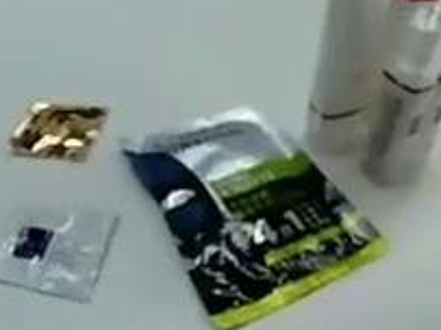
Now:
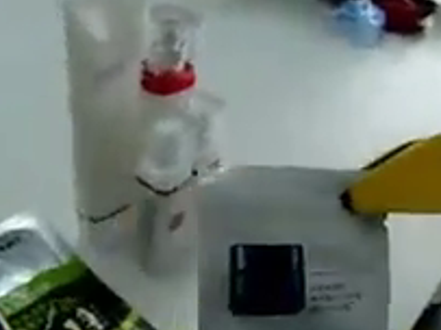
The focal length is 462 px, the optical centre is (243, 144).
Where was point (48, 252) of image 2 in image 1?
[272, 145]
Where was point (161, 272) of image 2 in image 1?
[389, 180]
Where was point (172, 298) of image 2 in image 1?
[397, 206]
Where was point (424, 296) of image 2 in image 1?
out of view
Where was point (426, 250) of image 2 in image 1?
out of view
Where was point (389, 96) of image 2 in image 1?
out of view
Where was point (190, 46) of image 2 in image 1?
out of view
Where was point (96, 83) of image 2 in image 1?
out of view
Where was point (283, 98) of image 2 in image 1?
out of view
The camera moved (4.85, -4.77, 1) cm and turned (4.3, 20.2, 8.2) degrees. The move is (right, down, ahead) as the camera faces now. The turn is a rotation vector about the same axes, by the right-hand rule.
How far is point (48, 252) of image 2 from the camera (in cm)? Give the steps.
In image 1: (272, 145)
Lens distortion: too large to triangulate
Estimated depth ~ 30.7 cm
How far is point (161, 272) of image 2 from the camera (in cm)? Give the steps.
In image 1: (389, 180)
Lens distortion: too large to triangulate
Estimated depth ~ 31.5 cm
